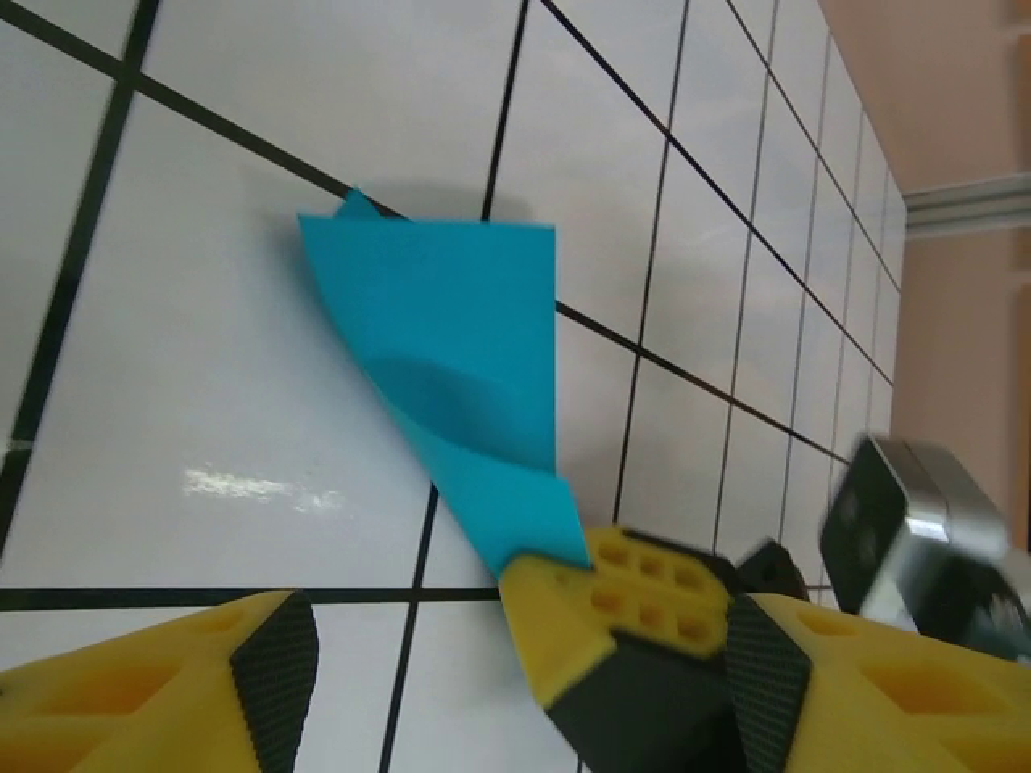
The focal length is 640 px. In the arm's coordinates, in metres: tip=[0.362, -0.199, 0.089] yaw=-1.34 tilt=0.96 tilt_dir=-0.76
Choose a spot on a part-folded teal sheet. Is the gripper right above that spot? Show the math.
Part-folded teal sheet: pixel (442, 306)
Where the gripper would land: (253, 540)
Gap right in the picture ≈ 0.044 m
Gap up in the picture ≈ 0.056 m
Picture right, in the arm's axes = (cos(yaw), sin(yaw)) = (cos(-1.34), sin(-1.34)) = (0.229, -0.973)
Picture up, in the arm's axes = (-sin(yaw), cos(yaw)) = (0.973, 0.229)
Move = gap right × picture right + gap up × picture up = 0.044 × (0.229, -0.973) + 0.056 × (0.973, 0.229) = (0.065, -0.030) m
Goal = tip + move = (0.362, -0.199) + (0.065, -0.030) = (0.427, -0.229) m
Distance to move = √(0.065² + (-0.030)²) = 0.072 m
Lined up (within 0.02 m)? 0.072 ≥ 0.02, so no
